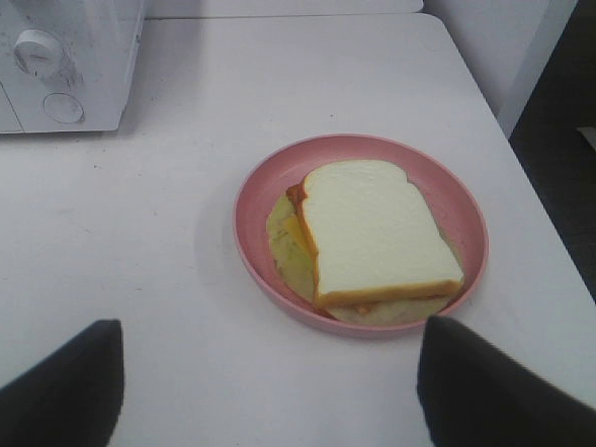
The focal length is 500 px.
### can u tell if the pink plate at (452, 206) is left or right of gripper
Going by the photo, right.

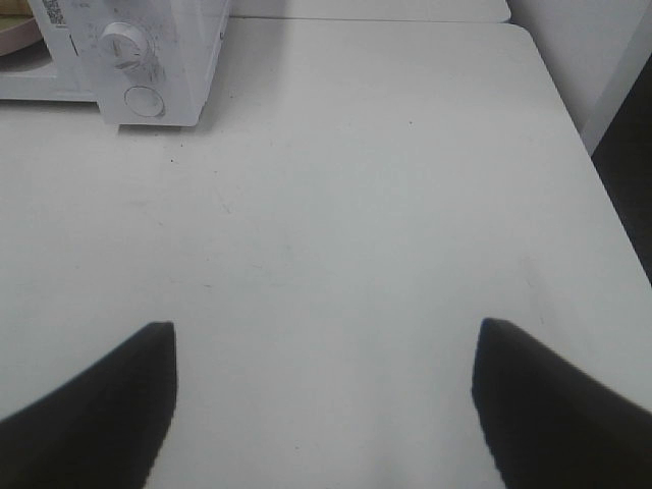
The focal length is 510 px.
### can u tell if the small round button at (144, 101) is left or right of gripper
Going by the photo, left.

